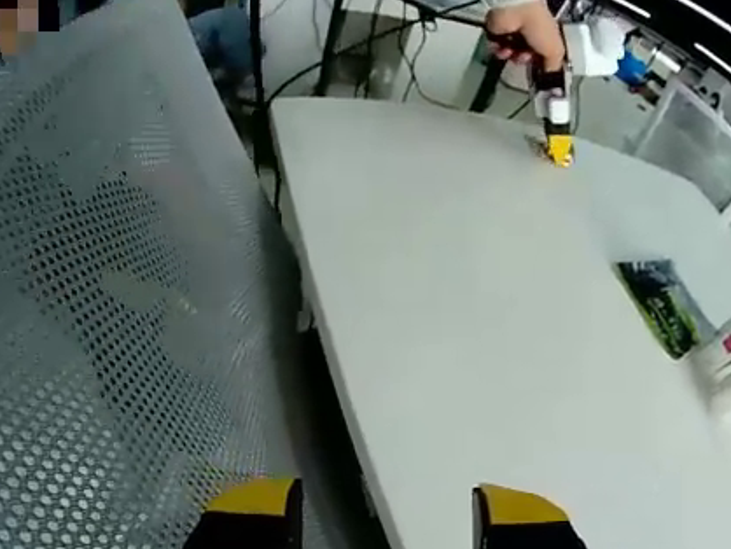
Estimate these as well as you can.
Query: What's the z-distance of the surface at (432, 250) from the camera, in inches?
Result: About 10.1in from the camera.
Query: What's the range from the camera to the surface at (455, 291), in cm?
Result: 23.6cm from the camera.
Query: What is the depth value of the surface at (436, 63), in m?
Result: Somewhere near 1.601m.
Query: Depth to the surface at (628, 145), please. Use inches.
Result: About 40.3in from the camera.
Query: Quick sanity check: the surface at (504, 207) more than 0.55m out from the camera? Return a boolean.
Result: false
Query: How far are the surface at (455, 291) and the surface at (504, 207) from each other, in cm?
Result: 12.8cm or so.
